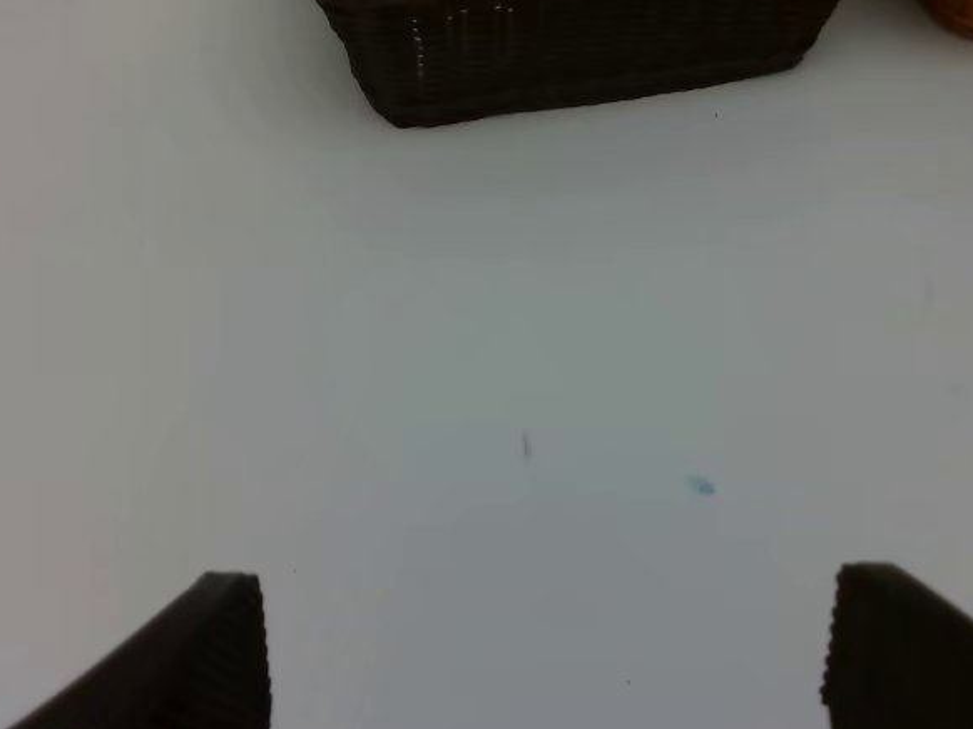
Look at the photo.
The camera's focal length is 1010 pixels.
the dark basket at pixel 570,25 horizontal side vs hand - Right.
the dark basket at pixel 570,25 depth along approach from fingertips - 41 centimeters.
